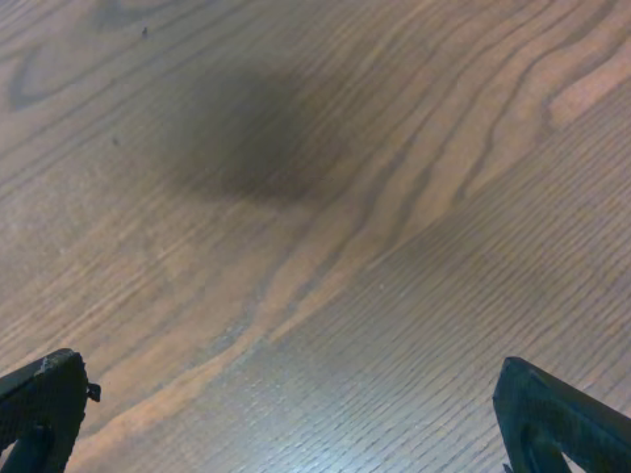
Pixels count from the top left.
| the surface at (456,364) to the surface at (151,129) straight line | 25.1 centimeters. |
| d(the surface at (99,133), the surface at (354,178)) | 18.4 centimeters. |
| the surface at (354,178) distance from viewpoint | 27.7 centimeters. |
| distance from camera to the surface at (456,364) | 25.4 centimeters. |
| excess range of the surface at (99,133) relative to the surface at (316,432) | 4.3 centimeters. |
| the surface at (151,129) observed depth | 29.2 centimeters. |
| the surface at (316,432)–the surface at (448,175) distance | 17.6 centimeters. |
